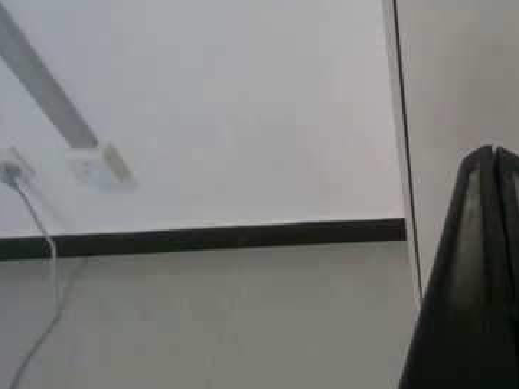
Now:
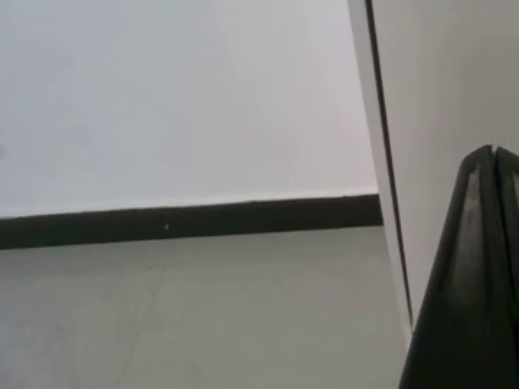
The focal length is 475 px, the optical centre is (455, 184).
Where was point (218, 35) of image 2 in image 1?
[299, 119]
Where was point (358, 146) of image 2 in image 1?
[386, 186]
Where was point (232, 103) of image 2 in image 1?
[303, 159]
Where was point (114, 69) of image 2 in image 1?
[227, 139]
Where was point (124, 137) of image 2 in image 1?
[225, 180]
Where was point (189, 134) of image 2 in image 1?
[270, 178]
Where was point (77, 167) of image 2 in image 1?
[187, 199]
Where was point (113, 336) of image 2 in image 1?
[213, 318]
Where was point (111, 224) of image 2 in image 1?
[205, 237]
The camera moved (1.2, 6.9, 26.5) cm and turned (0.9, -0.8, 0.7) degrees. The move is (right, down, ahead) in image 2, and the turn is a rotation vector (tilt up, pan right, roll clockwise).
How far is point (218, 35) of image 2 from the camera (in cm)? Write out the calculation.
Same point in image 1: (299, 119)
Lens distortion: small
With the camera's turn undone = (299, 119) rotated by (-0.9, 0.8, -0.7) degrees = (306, 129)
Disparity in y = 129 - 35 = 94 px
Pixels from centre = 129 - 184 = -55 px
Depth = (focal length * move down - pixels from centre * move ahead) / disparity = (475 * 6.9 - (-55) * 26.5) / 94 = (3277.5 - (-1457.5)) / 94 = 4735 / 94 = 50.4 cm
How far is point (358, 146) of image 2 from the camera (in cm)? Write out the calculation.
Same point in image 1: (386, 186)
Lens distortion: small
With the camera's turn undone = (386, 186) rotated by (-0.9, 0.8, -0.7) degrees = (393, 194)
Disparity in y = 194 - 146 = 48 px
Pixels from centre = 194 - 184 = 10 px
Depth = (focal length * move down - pixels from centre * move ahead) / disparity = (475 * 6.9 - 10 * 26.5) / 48 = (3277.5 - 265) / 48 = 3012.5 / 48 = 62.8 cm
